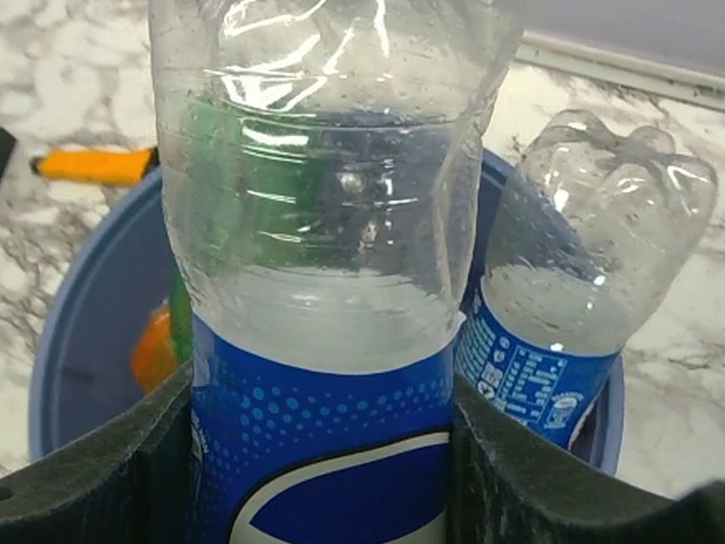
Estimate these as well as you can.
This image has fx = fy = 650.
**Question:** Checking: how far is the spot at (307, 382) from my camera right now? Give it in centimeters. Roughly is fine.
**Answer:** I'd say 9cm.

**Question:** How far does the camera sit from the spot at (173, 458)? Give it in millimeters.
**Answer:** Estimated at 98mm.

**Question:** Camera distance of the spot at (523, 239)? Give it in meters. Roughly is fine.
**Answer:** It's about 0.21m away.

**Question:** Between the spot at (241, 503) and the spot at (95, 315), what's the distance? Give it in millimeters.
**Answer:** My estimate is 230mm.

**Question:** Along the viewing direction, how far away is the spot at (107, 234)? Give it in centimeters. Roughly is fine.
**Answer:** Estimated at 30cm.

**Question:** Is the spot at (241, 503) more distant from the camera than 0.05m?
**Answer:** Yes

